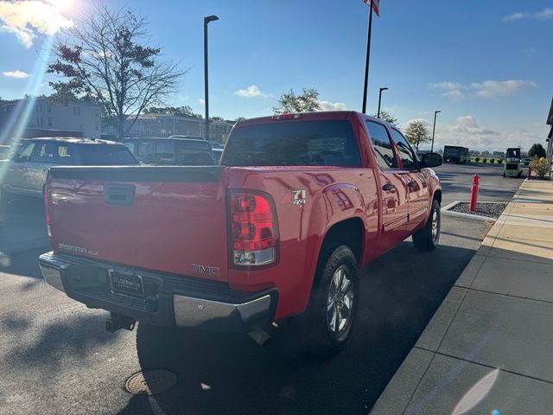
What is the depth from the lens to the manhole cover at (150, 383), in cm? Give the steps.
Edges: (124, 382), (176, 382)
Real size across the view ≈ 37.8 cm
Size in pixels = 176 - 124 = 52 px
Focal length ≈ 390 px
Depth = focal length * real size / size in pixels = 390 * 37.8 / 52 = 283.5 cm
